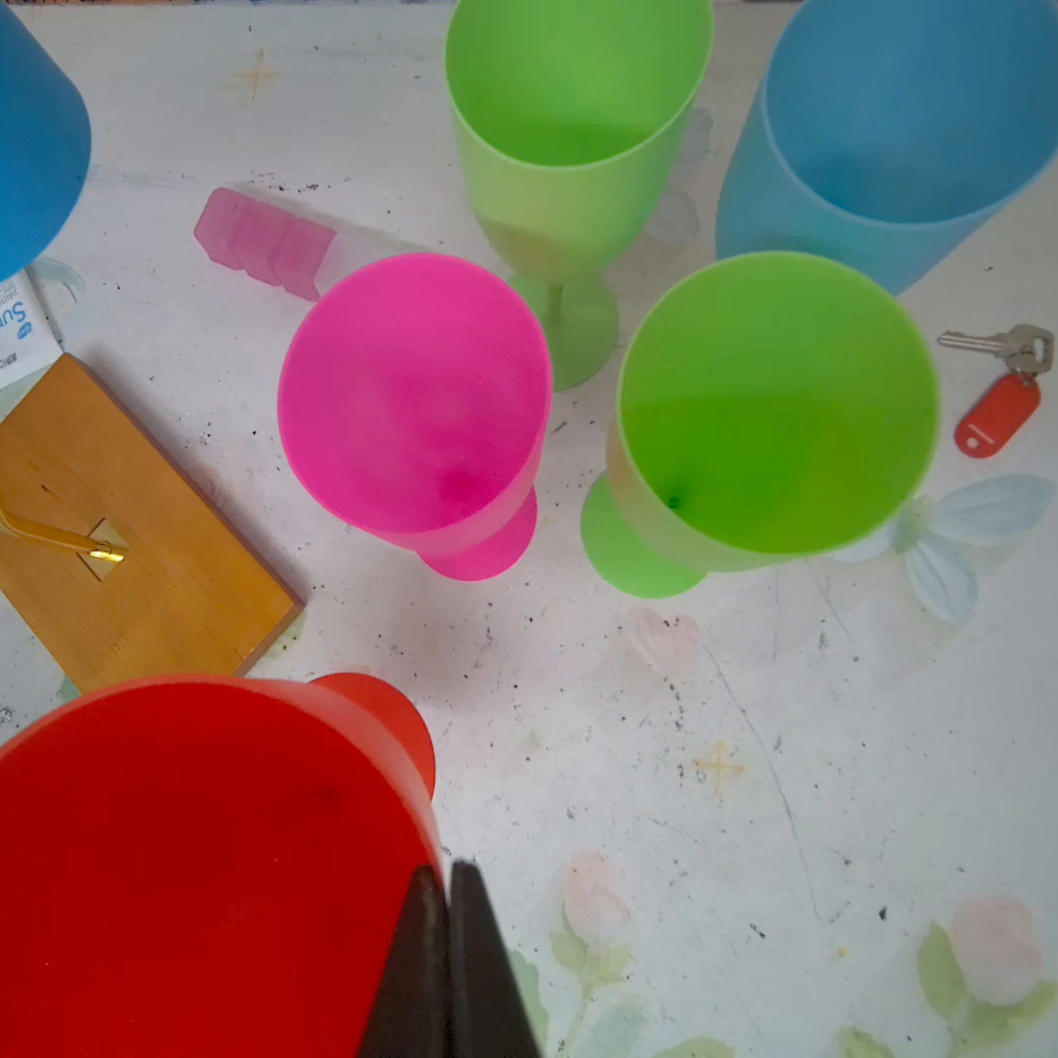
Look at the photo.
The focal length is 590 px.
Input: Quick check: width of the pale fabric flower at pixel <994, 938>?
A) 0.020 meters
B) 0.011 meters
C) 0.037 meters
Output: C
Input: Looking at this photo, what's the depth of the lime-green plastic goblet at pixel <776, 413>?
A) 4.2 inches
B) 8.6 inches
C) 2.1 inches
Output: B
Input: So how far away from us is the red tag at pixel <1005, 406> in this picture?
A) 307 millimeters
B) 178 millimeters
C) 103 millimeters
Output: A
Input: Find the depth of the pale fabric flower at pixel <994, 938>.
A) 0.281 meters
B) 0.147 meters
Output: A
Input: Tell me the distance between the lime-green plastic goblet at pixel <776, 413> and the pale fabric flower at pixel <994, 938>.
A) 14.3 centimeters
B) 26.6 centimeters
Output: B
